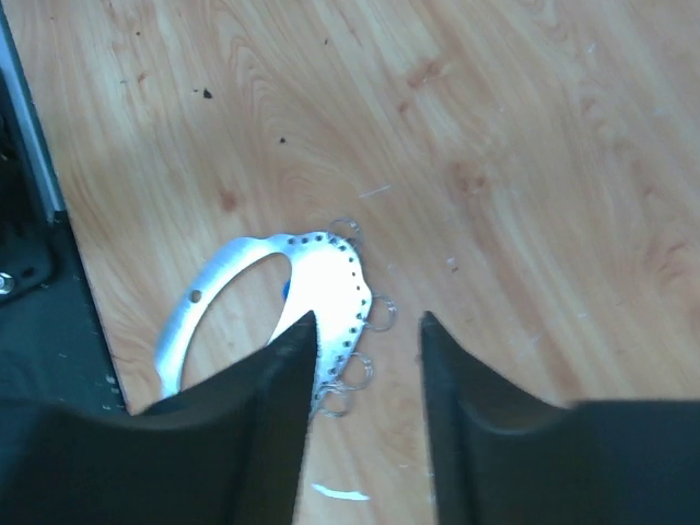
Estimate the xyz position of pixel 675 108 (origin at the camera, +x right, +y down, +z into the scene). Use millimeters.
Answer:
(221, -104, 299)

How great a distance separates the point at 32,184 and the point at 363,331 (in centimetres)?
27.2

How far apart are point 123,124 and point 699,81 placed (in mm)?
418

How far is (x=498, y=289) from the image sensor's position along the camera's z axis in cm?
29.7

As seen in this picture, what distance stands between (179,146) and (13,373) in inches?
7.68

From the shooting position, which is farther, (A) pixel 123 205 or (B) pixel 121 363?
(A) pixel 123 205

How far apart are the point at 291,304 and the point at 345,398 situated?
0.071m

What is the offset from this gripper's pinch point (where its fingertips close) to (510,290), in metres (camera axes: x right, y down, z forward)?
(0.097, -0.001, 0.147)

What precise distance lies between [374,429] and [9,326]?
26.8 centimetres

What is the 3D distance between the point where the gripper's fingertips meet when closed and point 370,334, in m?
0.160

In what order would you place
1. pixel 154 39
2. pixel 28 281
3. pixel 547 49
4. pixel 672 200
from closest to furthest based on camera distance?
pixel 672 200 < pixel 547 49 < pixel 28 281 < pixel 154 39

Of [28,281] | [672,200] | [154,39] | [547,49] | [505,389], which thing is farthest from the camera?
[154,39]

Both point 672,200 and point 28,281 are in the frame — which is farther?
point 28,281

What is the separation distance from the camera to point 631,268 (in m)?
0.285

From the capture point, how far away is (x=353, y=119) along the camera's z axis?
33.9 cm

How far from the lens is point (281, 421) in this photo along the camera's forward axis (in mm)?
85

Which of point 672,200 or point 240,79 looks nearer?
point 672,200

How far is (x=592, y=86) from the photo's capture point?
0.313 metres

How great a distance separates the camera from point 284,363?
100 millimetres

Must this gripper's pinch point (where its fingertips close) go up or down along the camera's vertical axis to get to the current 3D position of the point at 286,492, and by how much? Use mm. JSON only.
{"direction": "down", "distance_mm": 24}

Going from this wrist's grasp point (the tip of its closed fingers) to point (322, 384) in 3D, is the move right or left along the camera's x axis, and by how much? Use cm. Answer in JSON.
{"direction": "left", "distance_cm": 2.3}

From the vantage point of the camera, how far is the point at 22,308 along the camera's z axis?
0.351 m

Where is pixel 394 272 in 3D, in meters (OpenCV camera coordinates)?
(0.030, 0.007, 0.312)

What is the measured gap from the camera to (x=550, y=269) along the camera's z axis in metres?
0.294

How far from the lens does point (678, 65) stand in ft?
1.000

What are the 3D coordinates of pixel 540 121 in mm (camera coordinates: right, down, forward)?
(132, -97, 314)

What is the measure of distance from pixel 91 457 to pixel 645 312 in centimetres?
31.6
